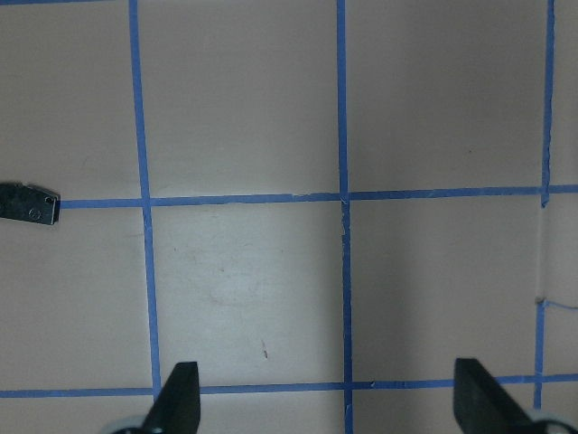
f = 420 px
the surface at (378, 121) distance from viewpoint (millimeters):
500
the surface at (348, 240) z distance from camera (millimeters):
514
the surface at (307, 231) distance to camera (millimeters):
512
estimated depth of the surface at (237, 61) (millimeters):
492
